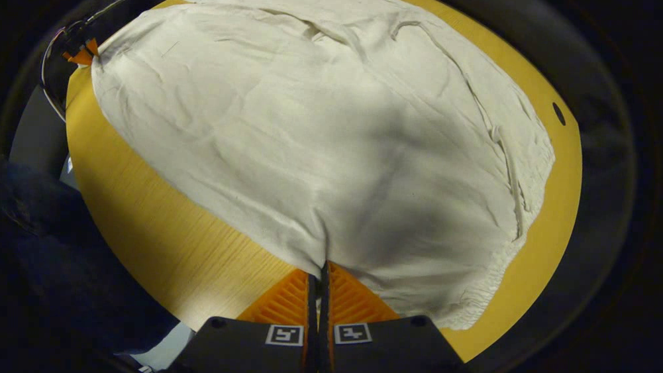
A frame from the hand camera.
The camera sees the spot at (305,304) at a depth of 9.3 centimeters.
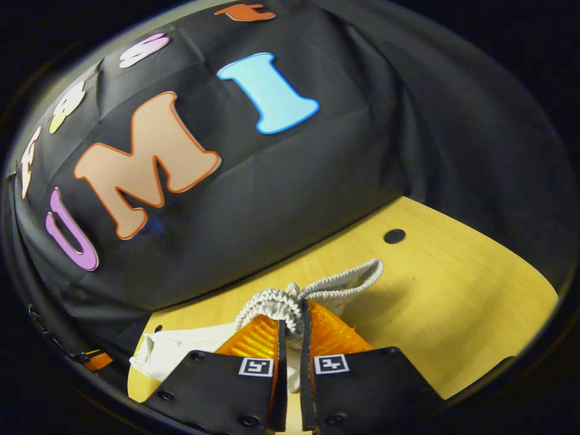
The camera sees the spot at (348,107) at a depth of 41.2 centimeters.
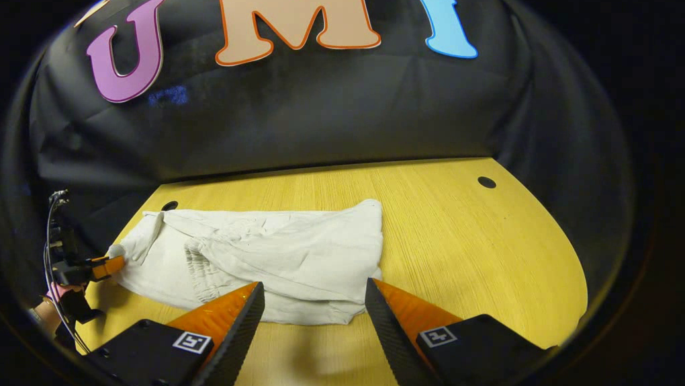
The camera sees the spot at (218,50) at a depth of 27.5 centimeters.
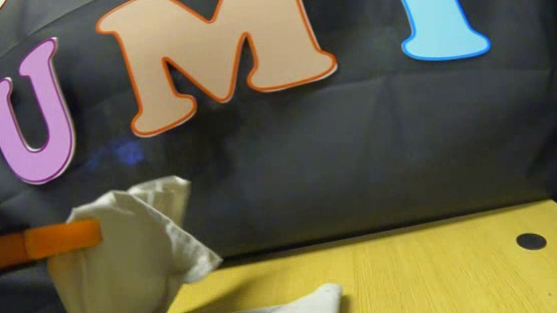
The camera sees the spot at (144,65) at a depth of 50.0 centimeters.
